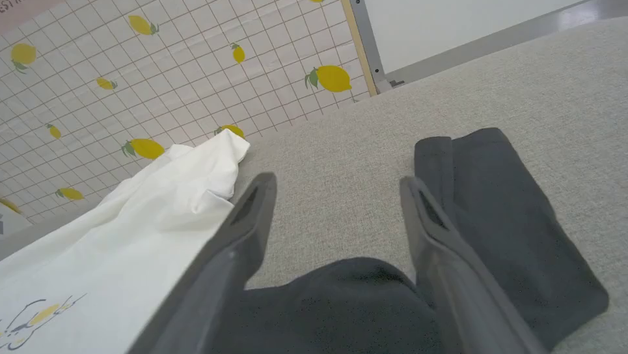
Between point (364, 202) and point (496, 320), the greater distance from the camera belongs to point (364, 202).
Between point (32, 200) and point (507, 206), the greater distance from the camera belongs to point (32, 200).
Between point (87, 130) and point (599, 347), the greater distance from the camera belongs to point (87, 130).
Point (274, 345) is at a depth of 182 mm.
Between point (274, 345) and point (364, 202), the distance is 113 mm.
